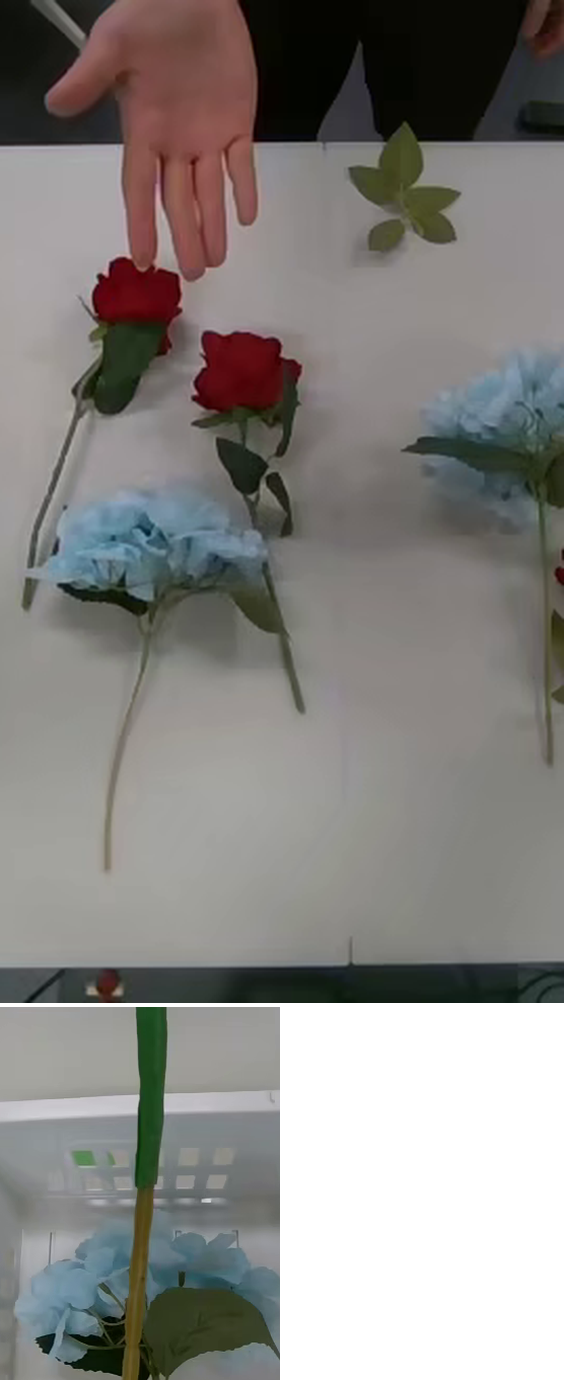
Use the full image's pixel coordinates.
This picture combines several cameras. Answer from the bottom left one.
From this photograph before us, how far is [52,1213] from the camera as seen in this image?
34.8cm

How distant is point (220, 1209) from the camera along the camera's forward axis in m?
0.341

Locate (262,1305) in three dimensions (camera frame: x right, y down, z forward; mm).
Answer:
(81, 75, 260)

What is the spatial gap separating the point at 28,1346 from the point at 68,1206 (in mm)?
124

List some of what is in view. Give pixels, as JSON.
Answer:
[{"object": "green stem", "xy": [143, 1173]}]

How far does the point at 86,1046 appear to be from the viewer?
1.374ft

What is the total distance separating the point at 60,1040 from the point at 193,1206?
0.224 m

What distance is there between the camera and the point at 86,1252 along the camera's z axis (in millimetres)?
248

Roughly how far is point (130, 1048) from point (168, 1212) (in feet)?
0.584

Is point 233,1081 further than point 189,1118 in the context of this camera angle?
Yes

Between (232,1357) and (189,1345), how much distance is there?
0.083 meters

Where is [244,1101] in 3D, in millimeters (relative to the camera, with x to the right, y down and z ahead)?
(63, -54, 249)

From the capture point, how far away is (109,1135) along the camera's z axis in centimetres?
26.7

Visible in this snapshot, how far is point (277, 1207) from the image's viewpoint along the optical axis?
339 mm

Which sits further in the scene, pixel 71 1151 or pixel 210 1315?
pixel 71 1151

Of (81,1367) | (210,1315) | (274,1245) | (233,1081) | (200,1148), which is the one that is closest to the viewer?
(210,1315)

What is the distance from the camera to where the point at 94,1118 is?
25.1cm

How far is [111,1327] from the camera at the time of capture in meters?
0.264
